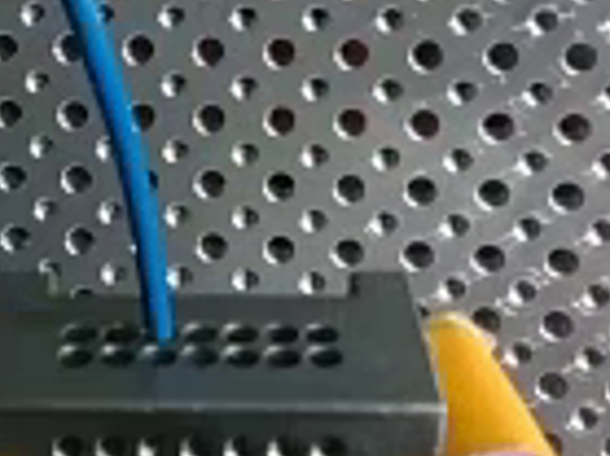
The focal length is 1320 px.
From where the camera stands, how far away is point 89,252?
1.295 feet

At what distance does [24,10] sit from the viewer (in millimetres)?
367

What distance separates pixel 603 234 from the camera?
0.385 metres

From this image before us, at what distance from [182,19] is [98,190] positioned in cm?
5.8

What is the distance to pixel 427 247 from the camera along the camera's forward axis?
39.2 centimetres

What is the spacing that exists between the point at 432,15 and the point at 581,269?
8.6 centimetres

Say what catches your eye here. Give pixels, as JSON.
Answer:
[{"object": "connector", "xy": [199, 370]}]

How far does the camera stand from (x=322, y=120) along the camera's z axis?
37.4 cm

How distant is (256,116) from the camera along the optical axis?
37.5 centimetres

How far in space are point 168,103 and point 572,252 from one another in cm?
12.3

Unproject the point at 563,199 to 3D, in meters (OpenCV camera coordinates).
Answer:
(0.073, -0.008, 0.384)

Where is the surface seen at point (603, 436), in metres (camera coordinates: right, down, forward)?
(0.088, 0.062, 0.409)

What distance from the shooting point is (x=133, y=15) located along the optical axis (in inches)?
14.38

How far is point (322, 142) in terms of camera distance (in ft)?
1.237
